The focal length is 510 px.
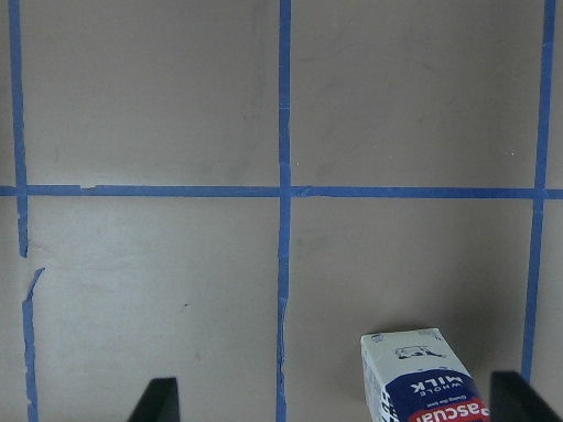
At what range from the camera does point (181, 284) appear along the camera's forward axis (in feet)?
1.607

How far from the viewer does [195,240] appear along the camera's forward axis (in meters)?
0.483

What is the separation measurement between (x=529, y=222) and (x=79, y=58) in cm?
44.0

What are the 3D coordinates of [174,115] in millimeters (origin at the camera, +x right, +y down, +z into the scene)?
(-97, -88, 466)

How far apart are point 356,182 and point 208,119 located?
0.148 metres

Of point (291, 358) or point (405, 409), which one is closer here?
point (405, 409)

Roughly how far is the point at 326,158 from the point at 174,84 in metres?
0.154

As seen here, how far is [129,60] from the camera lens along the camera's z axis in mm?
460

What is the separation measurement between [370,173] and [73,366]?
342 mm

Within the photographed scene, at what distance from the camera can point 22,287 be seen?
49.4 centimetres

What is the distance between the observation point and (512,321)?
48.7 centimetres

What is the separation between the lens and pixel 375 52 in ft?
1.486

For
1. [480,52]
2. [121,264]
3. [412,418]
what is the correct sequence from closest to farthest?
1. [412,418]
2. [480,52]
3. [121,264]

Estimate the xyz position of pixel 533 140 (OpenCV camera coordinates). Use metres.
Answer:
(0.233, -0.065, 0.461)

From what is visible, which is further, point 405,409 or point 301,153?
point 301,153

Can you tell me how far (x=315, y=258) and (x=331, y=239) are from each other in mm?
23

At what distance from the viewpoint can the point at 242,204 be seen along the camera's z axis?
1.564 feet

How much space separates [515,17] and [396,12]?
10.7 cm

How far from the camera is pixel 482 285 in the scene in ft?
1.582

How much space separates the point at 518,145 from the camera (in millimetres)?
462

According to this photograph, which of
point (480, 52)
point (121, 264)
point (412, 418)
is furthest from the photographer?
point (121, 264)

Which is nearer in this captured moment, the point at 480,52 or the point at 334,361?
the point at 480,52

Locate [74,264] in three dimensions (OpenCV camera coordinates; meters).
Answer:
(-0.196, 0.051, 0.490)
